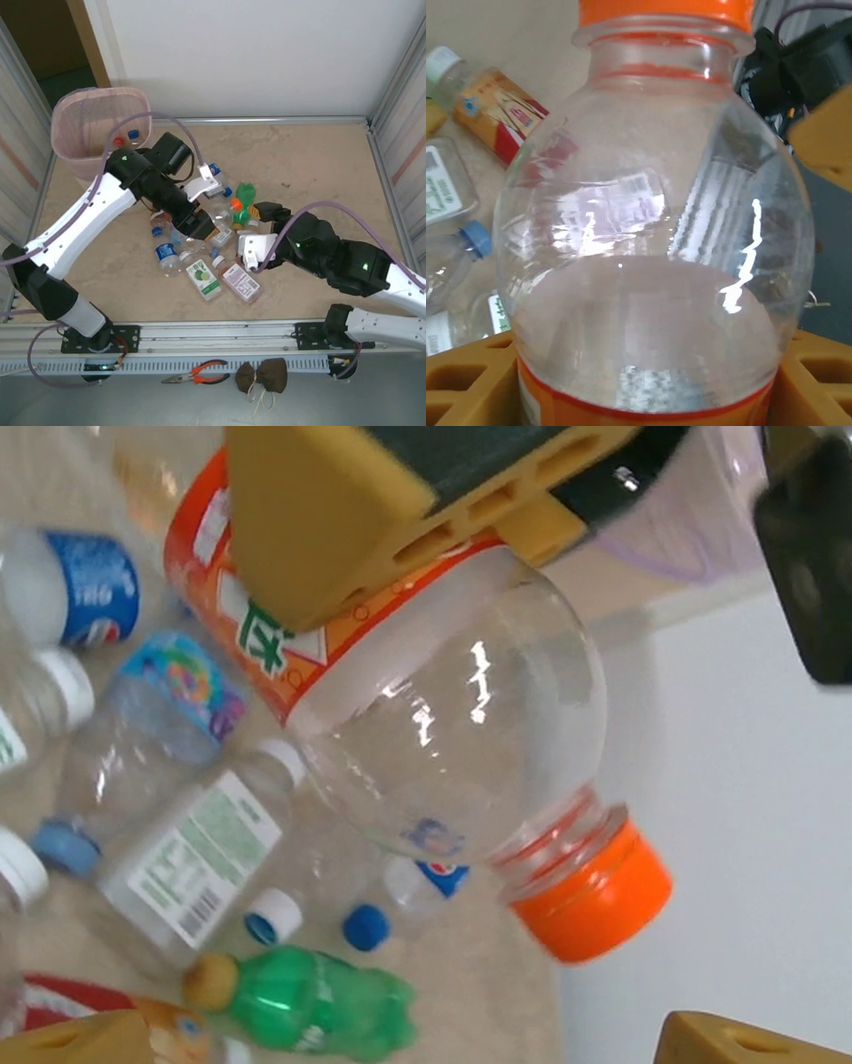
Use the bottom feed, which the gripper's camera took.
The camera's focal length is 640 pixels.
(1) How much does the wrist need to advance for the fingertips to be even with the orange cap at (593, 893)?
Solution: approximately 3.1 cm
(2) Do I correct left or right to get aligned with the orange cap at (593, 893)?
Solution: right
